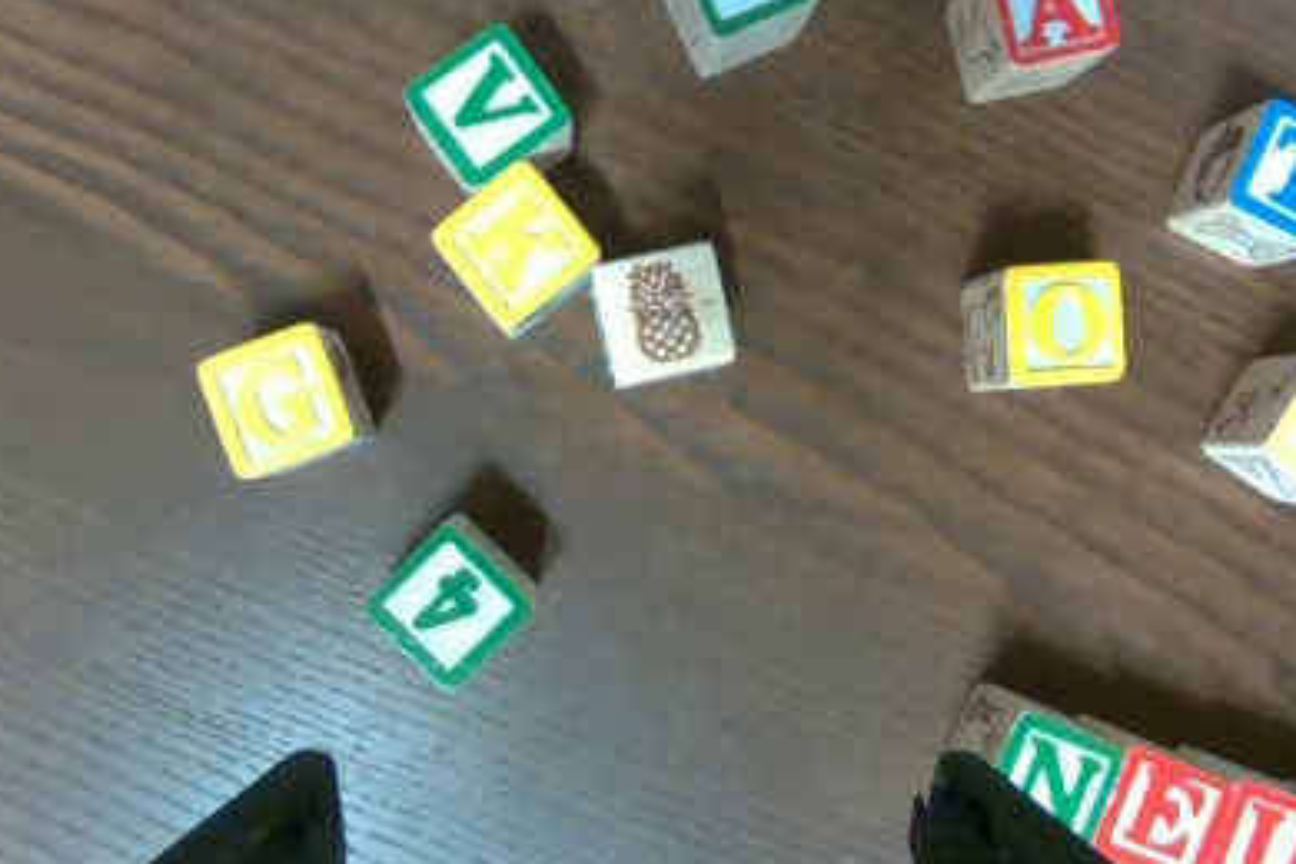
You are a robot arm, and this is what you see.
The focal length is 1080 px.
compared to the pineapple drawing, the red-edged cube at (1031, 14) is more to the right in this shot.
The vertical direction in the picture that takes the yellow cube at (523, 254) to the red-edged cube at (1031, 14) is up.
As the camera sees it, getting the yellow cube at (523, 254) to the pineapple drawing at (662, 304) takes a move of 1.3 in to the right, 0.5 in down and 0.1 in forward.
